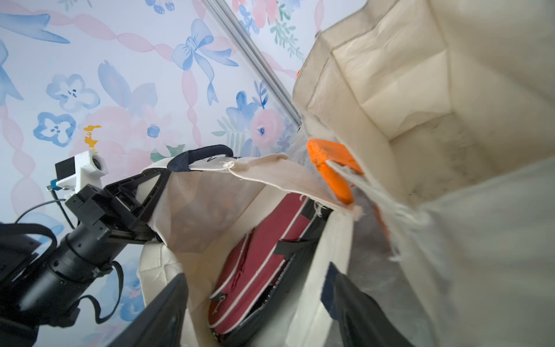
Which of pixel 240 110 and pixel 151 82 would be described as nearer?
pixel 151 82

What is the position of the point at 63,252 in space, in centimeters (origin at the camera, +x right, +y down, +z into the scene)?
(-24.5, 8.9, 23.4)

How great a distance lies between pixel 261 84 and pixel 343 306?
62.4 centimetres

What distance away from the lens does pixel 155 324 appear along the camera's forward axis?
0.222ft

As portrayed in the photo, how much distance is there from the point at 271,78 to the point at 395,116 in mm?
387

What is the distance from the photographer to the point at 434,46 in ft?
0.848

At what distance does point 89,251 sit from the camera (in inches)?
9.39

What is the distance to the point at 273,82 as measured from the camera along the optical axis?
0.614 m

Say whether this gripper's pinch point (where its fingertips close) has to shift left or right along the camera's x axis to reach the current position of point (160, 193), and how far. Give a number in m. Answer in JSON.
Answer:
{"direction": "left", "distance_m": 0.157}

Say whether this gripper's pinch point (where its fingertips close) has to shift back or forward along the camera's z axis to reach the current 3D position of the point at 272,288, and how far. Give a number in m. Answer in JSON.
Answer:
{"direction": "forward", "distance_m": 0.148}

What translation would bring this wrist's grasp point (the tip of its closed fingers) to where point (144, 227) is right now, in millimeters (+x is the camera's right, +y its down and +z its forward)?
(-172, 20, 177)

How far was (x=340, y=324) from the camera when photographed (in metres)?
0.087

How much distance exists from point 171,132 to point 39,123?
0.759 ft

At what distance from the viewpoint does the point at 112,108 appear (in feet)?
1.421

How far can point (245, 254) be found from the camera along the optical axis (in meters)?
0.315

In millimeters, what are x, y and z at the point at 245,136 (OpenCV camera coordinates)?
(-67, -105, 602)

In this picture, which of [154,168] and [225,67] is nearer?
[154,168]

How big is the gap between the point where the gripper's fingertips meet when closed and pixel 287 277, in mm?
151

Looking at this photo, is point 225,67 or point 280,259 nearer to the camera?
point 280,259

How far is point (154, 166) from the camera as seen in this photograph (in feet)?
0.949

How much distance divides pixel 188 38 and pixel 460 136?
602 mm

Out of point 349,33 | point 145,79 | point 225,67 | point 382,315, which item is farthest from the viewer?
point 225,67

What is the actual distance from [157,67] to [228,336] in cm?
52.6

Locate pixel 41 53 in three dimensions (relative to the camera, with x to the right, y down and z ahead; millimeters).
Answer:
(-425, -210, 365)

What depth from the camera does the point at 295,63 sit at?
1.785ft

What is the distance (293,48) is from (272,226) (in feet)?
1.448

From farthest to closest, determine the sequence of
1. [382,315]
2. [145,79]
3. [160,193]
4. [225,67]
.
[225,67] → [145,79] → [160,193] → [382,315]
